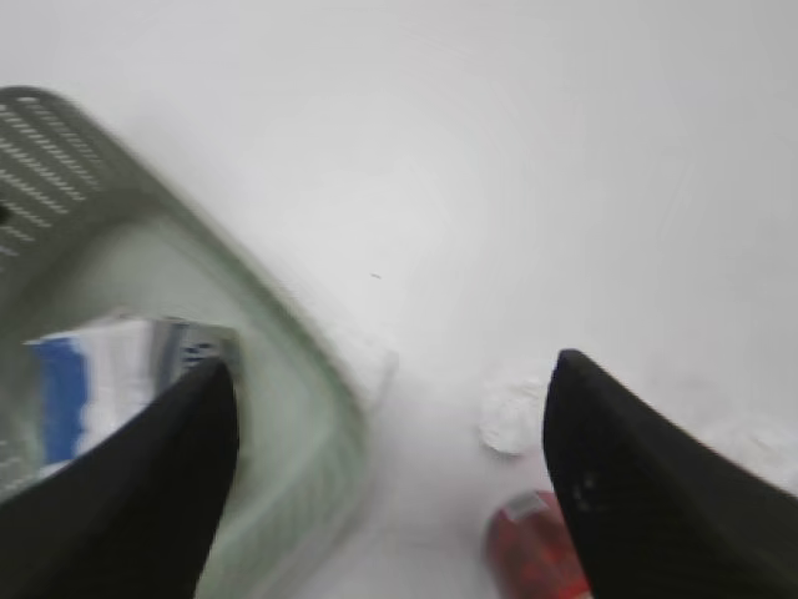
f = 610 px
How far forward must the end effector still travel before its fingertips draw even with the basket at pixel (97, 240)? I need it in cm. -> It's 22.8 cm.
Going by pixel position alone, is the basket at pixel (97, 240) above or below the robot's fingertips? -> The basket at pixel (97, 240) appears above the robot's fingertips in the shot.
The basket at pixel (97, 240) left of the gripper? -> yep
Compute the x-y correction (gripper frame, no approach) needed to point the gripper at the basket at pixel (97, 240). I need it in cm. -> It's 16.3 cm left and 5.1 cm down in the gripper's frame.
